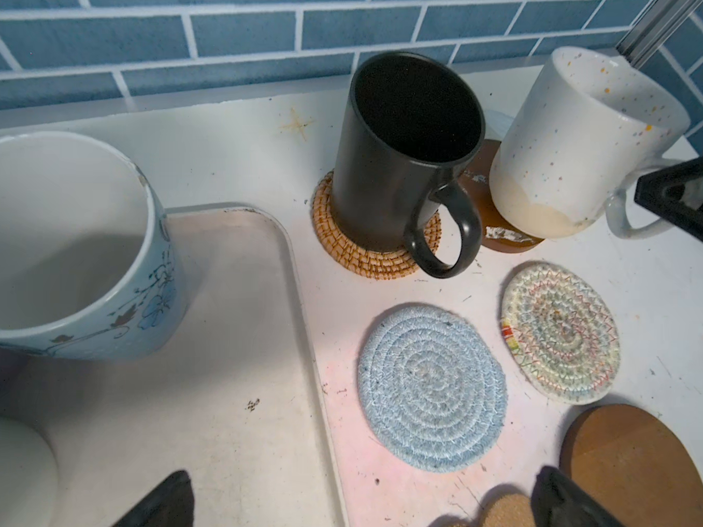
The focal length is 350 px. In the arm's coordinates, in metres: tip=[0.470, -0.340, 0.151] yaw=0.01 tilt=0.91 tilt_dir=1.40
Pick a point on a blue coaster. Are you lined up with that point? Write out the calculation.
Blue coaster: pixel (431, 389)
Going straight down, the gripper lands at: (308, 466)
Offset right in the picture ≈ 0.082 m
Offset up in the picture ≈ 0.043 m
Picture right, in the arm's axes = (cos(yaw), sin(yaw)) = (cos(0.01), sin(0.01)) = (1.000, 0.010)
Picture up, in the arm's axes = (-sin(yaw), cos(yaw)) = (-0.010, 1.000)
Move = offset right × picture right + offset up × picture up = 0.082 × (1.000, 0.010) + 0.043 × (-0.010, 1.000) = (0.082, 0.044) m
New position = tip + move = (0.470, -0.340) + (0.082, 0.044) = (0.552, -0.296) m
Length of the move = √(0.082² + 0.044²) = 0.093 m
Lined up (within 0.02 m)? 0.093 ≥ 0.02, so no
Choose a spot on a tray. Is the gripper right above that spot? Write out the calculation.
Tray: pixel (244, 318)
Going straight down, the gripper lands at: (308, 466)
Offset right in the picture ≈ -0.048 m
Offset up in the picture ≈ 0.085 m
Picture right, in the arm's axes = (cos(yaw), sin(yaw)) = (cos(0.01), sin(0.01)) = (1.000, 0.010)
Picture up, in the arm's axes = (-sin(yaw), cos(yaw)) = (-0.010, 1.000)
Move = offset right × picture right + offset up × picture up = -0.048 × (1.000, 0.010) + 0.085 × (-0.010, 1.000) = (-0.049, 0.085) m
New position = tip + move = (0.470, -0.340) + (-0.049, 0.085) = (0.421, -0.255) m
Length of the move = √((-0.049)² + 0.085²) = 0.098 m
Lined up (within 0.02 m)? 0.098 ≥ 0.02, so no
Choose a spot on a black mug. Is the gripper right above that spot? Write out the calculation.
Black mug: pixel (393, 158)
Going straight down, the gripper lands at: (308, 466)
Offset right in the picture ≈ 0.027 m
Offset up in the picture ≈ 0.141 m
Picture right, in the arm's axes = (cos(yaw), sin(yaw)) = (cos(0.01), sin(0.01)) = (1.000, 0.010)
Picture up, in the arm's axes = (-sin(yaw), cos(yaw)) = (-0.010, 1.000)
Move = offset right × picture right + offset up × picture up = 0.027 × (1.000, 0.010) + 0.141 × (-0.010, 1.000) = (0.026, 0.141) m
New position = tip + move = (0.470, -0.340) + (0.026, 0.141) = (0.496, -0.199) m
Length of the move = √(0.026² + 0.141²) = 0.143 m
Lined up (within 0.02 m)? 0.143 ≥ 0.02, so no
